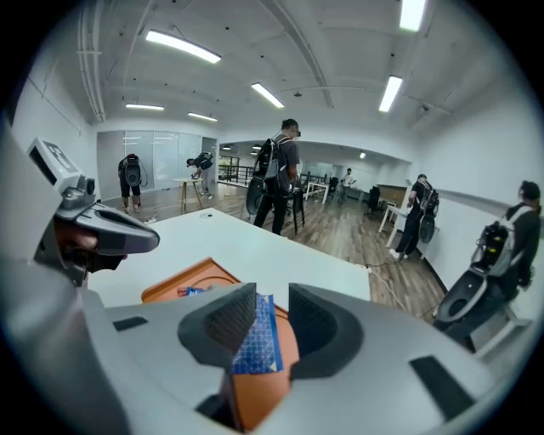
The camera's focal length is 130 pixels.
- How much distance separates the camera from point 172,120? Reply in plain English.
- Its depth is about 3.41 m.
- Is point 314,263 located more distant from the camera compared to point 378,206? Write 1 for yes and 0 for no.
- 0
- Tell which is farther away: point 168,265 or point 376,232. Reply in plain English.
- Point 376,232 lies farther out.
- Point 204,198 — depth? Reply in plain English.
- Roughly 3.49 m from the viewpoint.
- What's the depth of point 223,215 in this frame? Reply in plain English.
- Its depth is about 0.63 m.
